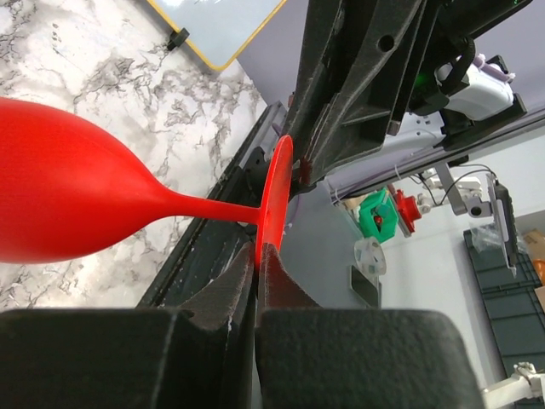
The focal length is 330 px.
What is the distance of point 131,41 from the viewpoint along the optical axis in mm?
475

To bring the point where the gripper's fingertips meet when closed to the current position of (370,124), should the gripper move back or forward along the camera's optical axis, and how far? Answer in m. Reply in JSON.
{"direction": "forward", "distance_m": 0.058}

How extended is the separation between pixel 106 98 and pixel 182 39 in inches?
7.83

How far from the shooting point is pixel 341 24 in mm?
182

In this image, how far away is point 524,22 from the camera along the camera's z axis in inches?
24.07

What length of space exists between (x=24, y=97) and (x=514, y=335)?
2678 mm

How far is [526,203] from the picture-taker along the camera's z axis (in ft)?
8.89

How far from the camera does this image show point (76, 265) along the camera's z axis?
0.31m

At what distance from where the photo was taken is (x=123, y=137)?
40.9 cm

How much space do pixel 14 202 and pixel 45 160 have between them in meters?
0.02

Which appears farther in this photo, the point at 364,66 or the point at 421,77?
the point at 421,77

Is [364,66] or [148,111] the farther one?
[148,111]

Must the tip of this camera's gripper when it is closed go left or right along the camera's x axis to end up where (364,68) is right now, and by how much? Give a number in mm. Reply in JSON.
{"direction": "right", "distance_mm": 51}

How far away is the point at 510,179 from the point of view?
9.687ft

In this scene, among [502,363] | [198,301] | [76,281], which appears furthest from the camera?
[502,363]

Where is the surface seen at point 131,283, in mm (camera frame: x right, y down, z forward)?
(-154, 80, 355)

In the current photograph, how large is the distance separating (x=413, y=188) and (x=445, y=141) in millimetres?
1143

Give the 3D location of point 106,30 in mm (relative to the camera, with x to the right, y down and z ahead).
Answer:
(-227, -239, 442)

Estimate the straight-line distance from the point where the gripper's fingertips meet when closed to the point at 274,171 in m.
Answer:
0.04

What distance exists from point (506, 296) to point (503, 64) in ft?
7.80

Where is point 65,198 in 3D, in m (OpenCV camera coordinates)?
(-0.085, -0.004, 0.134)

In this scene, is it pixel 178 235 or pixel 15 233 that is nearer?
pixel 15 233

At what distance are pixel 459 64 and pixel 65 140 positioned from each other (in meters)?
0.33

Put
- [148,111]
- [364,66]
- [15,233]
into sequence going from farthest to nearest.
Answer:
[148,111] → [364,66] → [15,233]

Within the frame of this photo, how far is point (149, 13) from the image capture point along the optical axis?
529mm

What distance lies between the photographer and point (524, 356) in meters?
2.01

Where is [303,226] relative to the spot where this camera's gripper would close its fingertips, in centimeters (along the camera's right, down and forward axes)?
(6.8, 1.9, 57.5)
